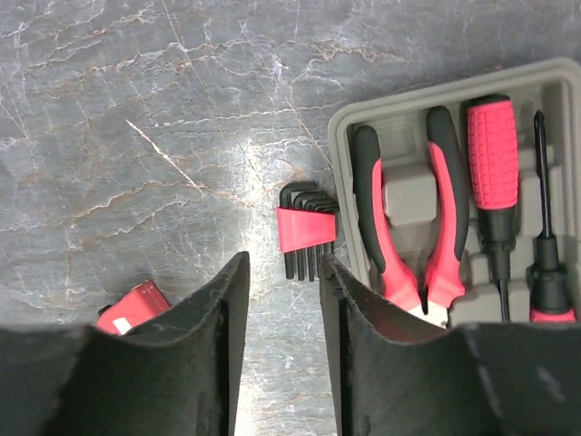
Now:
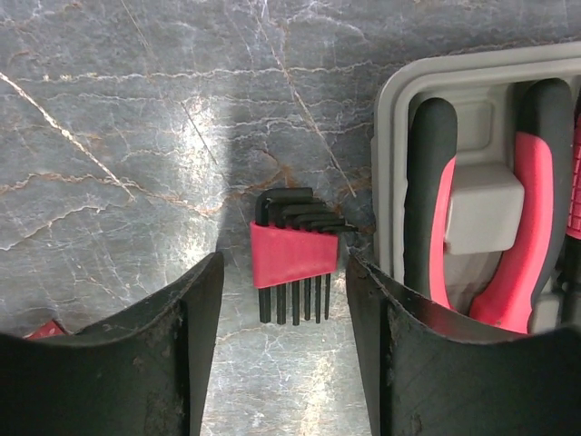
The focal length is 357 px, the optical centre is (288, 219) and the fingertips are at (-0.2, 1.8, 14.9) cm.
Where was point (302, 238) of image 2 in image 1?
[310, 217]
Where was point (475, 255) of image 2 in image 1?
[418, 226]
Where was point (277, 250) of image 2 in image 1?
[294, 226]
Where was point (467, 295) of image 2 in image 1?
[423, 260]
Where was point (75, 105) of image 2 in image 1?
[172, 140]
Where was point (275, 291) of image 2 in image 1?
[295, 254]
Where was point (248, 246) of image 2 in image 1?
[276, 225]
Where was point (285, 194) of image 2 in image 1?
[298, 188]
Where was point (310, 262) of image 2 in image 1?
[317, 233]
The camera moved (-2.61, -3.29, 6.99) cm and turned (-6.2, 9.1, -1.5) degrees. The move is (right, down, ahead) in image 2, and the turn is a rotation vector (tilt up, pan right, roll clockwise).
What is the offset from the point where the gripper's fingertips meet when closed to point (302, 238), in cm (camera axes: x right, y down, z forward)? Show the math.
Match in image 1: (310, 217)
Lens distortion: small
Corrected for the turn = (310, 217) rotated by (6.2, -9.1, 1.5) degrees = (254, 178)
Disparity in y = 178 − 238 = -60 px
Pixels from centre = 178 − 219 = -41 px
Depth = (focal length × move down − pixels from centre × move ahead) / disparity = (357 × (-3.29) − (-41) × 6.99) / (-60) = (-1174.53 − (-286.59)) / (-60) = -887.94 / (-60) = 14.8 cm
Right of the camera = (x − centre x) × depth / focal length = (302 − 288) × 14.8 / 357 = 0.6 cm
Down from the camera = (y − centre y) × depth / focal length = (238 − 219) × 14.8 / 357 = 0.8 cm
Offset = (right, down, depth) − fingertips = (0.6, 0.8, 14.8) − (-0.2, 1.8, 14.9) = (0.8, -1.0, -0.1) cm
Is that point where the fingertips would close? maybe
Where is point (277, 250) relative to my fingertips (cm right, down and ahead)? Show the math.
Match in image 1: (294, 226)
Lens distortion: small
Corrected for the turn = (294, 226) rotated by (6.2, -9.1, 1.5) degrees = (237, 186)
Disparity in y = 186 − 250 = -64 px
Pixels from centre = 186 − 219 = -33 px
Depth = (focal length × move down − pixels from centre × move ahead) / disparity = (357 × (-3.29) − (-33) × 6.99) / (-64) = (-1174.53 − (-230.67)) / (-64) = -943.86 / (-64) = 14.7 cm
Right of the camera = (x − centre x) × depth / focal length = (277 − 288) × 14.7 / 357 = -0.5 cm
Down from the camera = (y − centre y) × depth / focal length = (250 − 219) × 14.7 / 357 = 1.3 cm
Offset = (right, down, depth) − fingertips = (-0.5, 1.3, 14.7) − (-0.2, 1.8, 14.9) = (-0.3, -0.5, -0.2) cm
Is that point where the fingertips would close? yes
